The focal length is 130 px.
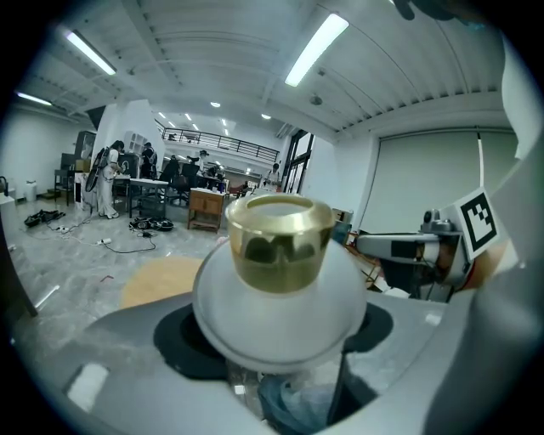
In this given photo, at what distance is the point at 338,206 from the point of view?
7.829 ft

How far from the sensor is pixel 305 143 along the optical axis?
4477 millimetres

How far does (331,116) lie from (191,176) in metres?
3.300

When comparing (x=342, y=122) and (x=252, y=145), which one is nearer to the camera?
(x=342, y=122)

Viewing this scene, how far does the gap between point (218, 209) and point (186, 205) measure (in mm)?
1164

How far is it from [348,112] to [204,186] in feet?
12.423

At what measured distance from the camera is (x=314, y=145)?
11.205 ft

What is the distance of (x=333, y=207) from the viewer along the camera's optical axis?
2516 millimetres

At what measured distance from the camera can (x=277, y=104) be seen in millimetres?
2045

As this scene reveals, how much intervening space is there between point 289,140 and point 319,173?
3.522 meters

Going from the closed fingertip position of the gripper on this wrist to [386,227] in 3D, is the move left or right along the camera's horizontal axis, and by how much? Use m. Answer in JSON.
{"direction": "right", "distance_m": 1.661}

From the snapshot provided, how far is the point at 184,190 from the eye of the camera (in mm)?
2597

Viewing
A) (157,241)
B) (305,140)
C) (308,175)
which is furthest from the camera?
(305,140)

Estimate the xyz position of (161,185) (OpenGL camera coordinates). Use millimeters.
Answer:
(-2112, 647, -1898)

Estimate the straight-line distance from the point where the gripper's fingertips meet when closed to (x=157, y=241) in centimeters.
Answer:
206.1

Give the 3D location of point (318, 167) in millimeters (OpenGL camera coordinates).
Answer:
(1151, 1403, -3195)

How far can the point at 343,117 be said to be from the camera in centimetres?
189.6

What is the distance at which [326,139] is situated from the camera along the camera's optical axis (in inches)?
100.40

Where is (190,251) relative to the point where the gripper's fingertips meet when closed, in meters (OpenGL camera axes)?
(-1.108, -0.361, -1.367)

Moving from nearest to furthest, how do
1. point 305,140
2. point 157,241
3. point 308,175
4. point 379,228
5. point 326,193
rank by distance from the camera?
point 157,241, point 379,228, point 326,193, point 308,175, point 305,140

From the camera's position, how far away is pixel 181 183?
2.478 m

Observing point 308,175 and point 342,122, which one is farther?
point 308,175

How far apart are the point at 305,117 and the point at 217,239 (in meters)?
2.976

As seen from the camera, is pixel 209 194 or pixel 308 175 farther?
pixel 308 175

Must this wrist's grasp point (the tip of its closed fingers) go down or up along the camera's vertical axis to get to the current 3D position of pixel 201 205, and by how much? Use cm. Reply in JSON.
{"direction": "up", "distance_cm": 31.1}

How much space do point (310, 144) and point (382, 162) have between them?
3.061 metres

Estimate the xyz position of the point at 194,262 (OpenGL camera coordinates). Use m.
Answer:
(-0.481, -0.250, -0.671)
